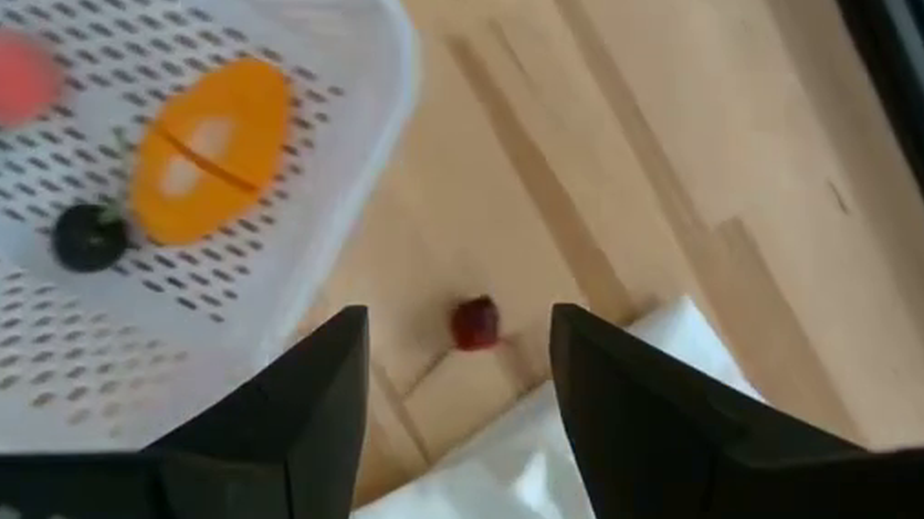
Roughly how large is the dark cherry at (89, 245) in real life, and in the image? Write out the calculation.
Actual size: about 2.4 cm
Opposite edges: (89, 205), (89, 271)
Size in pixels = 271 - 205 = 66 px
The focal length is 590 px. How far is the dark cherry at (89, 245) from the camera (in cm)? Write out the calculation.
Depth = focal length * actual size / size in pixels = 590 * 2.4 / 66 = 21.5 cm
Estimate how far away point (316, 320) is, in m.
0.24
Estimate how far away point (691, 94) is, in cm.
23.0
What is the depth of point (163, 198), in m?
0.19
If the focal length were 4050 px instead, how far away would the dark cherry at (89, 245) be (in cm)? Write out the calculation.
Depth = focal length * actual size / size in pixels = 4050 * 2.4 / 66 = 147.3 cm
